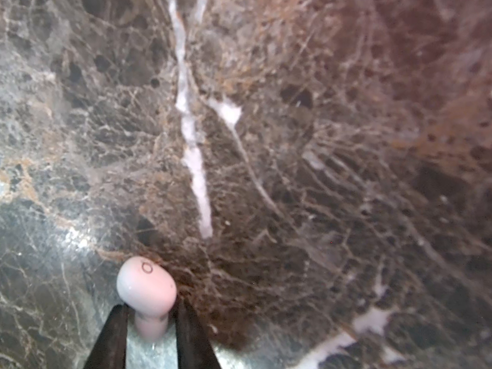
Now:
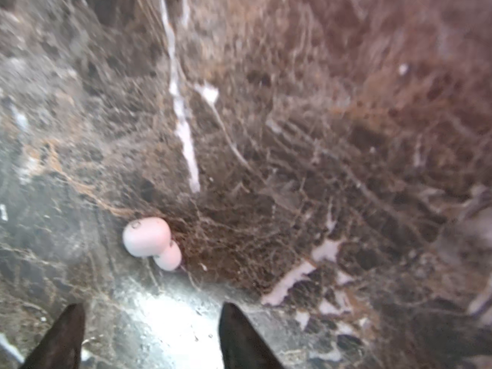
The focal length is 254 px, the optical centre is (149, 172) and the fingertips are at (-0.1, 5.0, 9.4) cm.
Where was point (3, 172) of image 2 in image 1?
out of view
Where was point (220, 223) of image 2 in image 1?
[237, 277]
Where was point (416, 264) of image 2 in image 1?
[489, 347]
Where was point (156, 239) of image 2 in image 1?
[158, 293]
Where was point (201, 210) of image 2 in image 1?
[213, 261]
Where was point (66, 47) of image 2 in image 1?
[42, 42]
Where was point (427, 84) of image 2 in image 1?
out of view
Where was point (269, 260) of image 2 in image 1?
[297, 326]
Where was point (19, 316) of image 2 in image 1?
out of view
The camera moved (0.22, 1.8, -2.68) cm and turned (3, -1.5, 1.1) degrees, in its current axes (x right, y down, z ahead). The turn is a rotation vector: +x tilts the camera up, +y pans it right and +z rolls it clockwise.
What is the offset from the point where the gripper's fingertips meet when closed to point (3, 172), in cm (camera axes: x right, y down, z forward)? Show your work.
Match in image 1: out of view, so can't triangulate
Estimated depth ≈ 14.3 cm
Right of the camera = (x − centre x) × depth / focal length = (3 − 149) × 14.3 / 254 = -8.2 cm
Down from the camera = (y − centre y) × depth / focal length = (172 − 172) × 14.3 / 254 = 0.0 cm
Offset = (right, down, depth) − fingertips = (-8.2, 0.0, 14.3) − (-0.1, 5.0, 9.4) = (-8.1, -5.0, 4.9) cm
Between the fingers? no
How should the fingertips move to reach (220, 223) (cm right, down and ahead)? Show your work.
Match in image 1: (237, 277)
Lens distortion: small
With the camera's turn undone = (237, 277) rotated by (-3, 1.5, -1.1) degrees = (249, 292)
Disparity in y = 292 − 223 = 69 px
Pixels from centre = 292 − 172 = 120 px
Depth = (focal length × move down − pixels from centre × move ahead) / disparity = (254 × 1.8 − 120 × (-2.68)) / 69 = (457.2 − (-321.6)) / 69 = 778.8 / 69 = 11.3 cm
Right of the camera ≈ 3.2 cm
Down from the camera ≈ 2.1 cm
Offset = (right, down, depth) − fingertips = (3.2, 2.1, 11.3) − (-0.1, 5.0, 9.4) = (3.3, -2.9, 1.9) cm
Between the fingers? no
